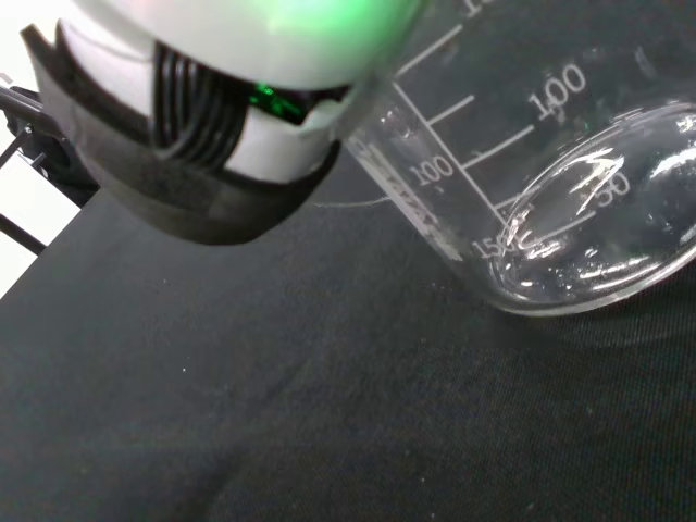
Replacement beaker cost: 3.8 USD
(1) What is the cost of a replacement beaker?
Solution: A replacement beaker costs 3.8 USD.
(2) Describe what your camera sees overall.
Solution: A clear beaker with white graduation marks stands on a dark cloth-like surface at the right. A white and black gripper part with a green glow reaches in from the top left, and a bright background shows at the left edge.
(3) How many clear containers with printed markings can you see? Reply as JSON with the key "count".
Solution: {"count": 1}
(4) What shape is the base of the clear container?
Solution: The base of the clear container is round.
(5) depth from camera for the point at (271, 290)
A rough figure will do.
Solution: Roughly 23 centimeters.
